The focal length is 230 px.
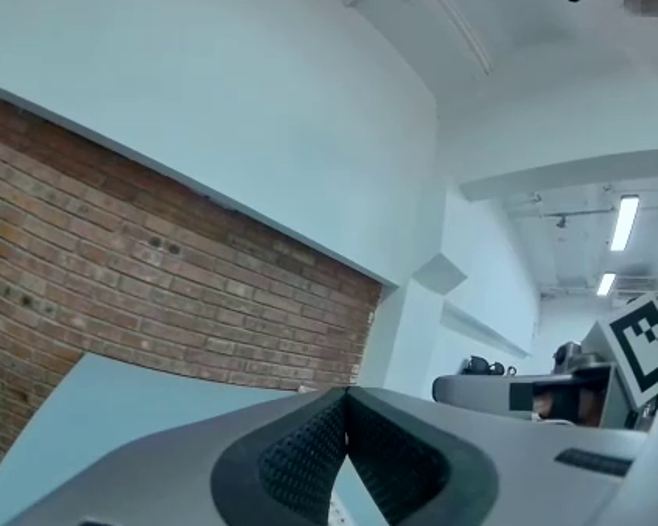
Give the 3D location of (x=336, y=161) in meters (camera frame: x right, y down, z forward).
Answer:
(0.033, -0.477, 1.052)

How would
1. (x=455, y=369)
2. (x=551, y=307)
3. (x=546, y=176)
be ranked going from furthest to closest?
(x=551, y=307), (x=455, y=369), (x=546, y=176)

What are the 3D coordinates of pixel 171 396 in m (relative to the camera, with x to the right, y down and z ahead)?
(-0.491, 0.405, 0.594)

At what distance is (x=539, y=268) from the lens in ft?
11.61

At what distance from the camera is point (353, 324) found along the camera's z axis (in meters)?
1.26

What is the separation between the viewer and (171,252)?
2.541ft

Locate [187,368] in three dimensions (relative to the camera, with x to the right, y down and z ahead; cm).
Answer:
(-54.1, 39.3, 77.5)

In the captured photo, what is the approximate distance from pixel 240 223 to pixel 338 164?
1.696ft

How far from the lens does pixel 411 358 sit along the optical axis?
1.25m

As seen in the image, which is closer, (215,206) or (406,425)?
(406,425)

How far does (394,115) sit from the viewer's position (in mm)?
1339

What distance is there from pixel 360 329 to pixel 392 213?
0.67 metres

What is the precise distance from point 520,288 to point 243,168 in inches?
156.41

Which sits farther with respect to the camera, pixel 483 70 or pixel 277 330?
pixel 483 70

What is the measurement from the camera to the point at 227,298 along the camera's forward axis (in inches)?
34.96

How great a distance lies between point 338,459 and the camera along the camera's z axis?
91mm

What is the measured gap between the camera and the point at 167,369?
2.399 feet

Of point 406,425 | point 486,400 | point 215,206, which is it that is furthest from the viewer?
point 215,206

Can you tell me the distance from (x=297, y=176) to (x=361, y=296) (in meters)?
0.72

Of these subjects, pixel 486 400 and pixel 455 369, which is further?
pixel 455 369

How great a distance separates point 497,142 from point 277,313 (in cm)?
163.5

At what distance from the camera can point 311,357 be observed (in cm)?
109.7

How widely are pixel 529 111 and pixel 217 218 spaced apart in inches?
74.62
